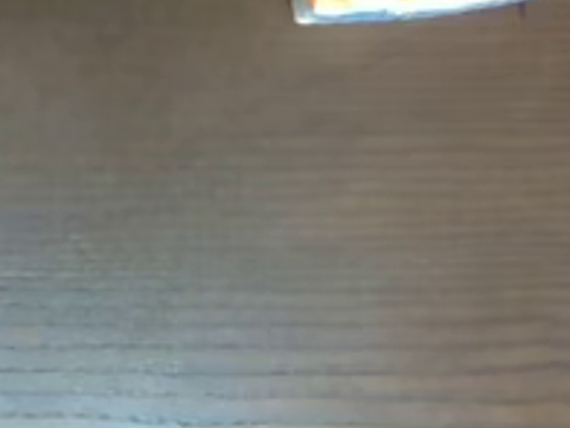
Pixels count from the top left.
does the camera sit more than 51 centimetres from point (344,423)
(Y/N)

N.

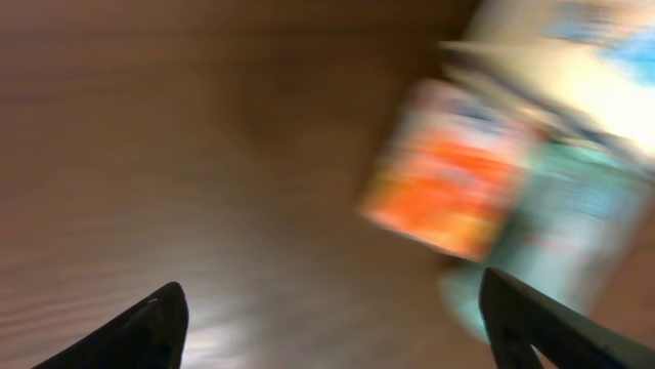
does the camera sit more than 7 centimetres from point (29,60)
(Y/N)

Y.

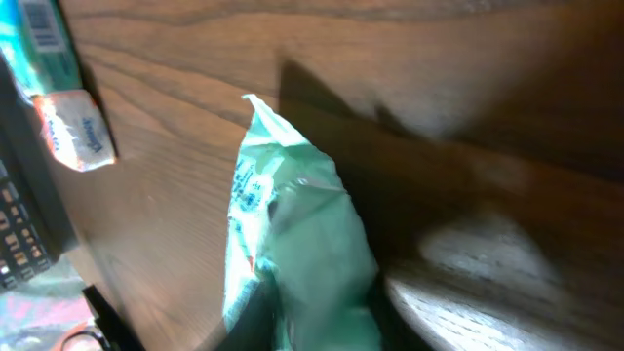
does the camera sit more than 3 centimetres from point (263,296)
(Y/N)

Y.

